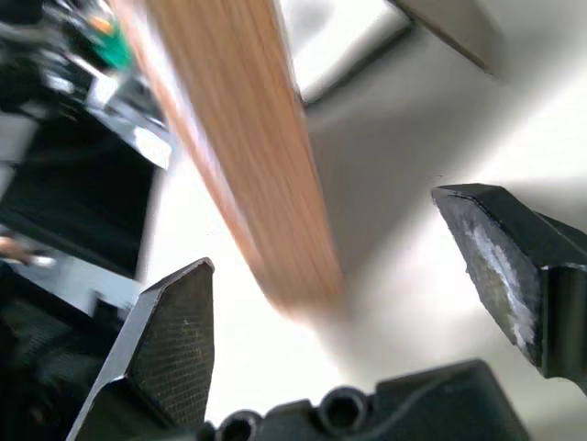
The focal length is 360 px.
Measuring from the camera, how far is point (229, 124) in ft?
0.269

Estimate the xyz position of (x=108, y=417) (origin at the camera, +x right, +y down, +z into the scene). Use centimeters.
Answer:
(-3.1, 3.3, 6.1)

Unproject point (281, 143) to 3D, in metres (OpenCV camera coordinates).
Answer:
(-0.002, -0.018, 0.086)

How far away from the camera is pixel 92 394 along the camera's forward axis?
0.204ft

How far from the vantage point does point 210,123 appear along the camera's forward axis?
8.1 centimetres

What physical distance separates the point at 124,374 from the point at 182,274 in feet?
0.111

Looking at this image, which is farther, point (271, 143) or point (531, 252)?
point (271, 143)

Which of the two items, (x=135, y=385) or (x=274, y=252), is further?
(x=274, y=252)

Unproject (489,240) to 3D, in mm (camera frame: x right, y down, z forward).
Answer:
(42, 4, 75)

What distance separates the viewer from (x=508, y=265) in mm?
68

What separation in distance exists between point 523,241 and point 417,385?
3.6 cm

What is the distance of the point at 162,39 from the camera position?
7.6 cm

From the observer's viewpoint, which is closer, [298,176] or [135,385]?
[135,385]

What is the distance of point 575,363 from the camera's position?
0.063 meters

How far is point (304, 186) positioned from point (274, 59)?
0.100 ft

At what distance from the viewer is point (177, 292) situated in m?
0.086

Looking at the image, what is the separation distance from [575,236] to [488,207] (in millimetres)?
16

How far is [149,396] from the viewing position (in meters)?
0.064

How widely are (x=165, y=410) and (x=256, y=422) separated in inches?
0.78

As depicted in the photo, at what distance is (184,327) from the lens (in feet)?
0.272
